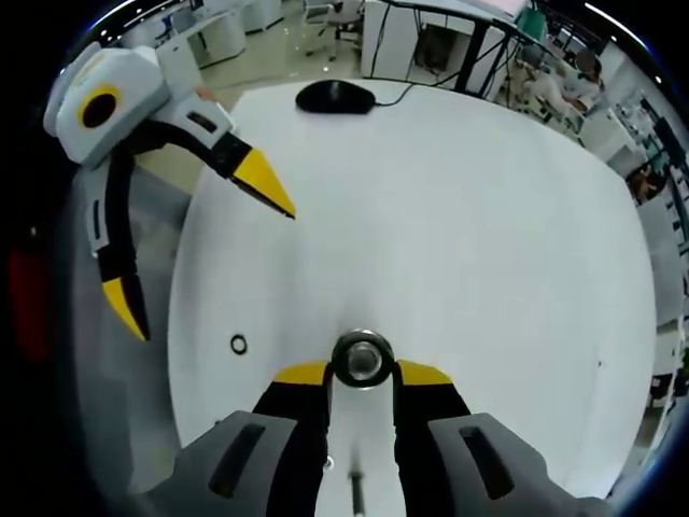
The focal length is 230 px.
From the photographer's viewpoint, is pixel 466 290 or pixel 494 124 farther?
pixel 494 124

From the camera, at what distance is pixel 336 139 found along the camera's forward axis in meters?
0.249

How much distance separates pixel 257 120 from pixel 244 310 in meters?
0.265

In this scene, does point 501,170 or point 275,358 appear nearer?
point 275,358

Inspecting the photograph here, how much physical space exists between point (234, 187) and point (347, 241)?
0.149 metres

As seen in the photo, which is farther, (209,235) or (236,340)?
(209,235)

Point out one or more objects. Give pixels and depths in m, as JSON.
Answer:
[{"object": "large washer", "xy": [364, 358], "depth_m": 0.127}]

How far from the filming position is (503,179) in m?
0.240

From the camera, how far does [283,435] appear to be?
0.048m

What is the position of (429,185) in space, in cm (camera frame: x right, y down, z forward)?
(8.3, -8.5, 23.1)

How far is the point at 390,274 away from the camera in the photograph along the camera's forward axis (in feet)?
0.665

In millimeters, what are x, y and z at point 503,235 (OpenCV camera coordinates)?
(169, -31, 217)

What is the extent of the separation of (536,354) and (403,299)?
0.176m

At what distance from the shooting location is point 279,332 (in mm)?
187

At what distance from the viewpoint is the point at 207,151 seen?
104 millimetres

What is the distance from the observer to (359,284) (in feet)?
0.655

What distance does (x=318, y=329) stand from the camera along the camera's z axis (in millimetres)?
188

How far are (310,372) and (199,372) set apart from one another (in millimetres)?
169
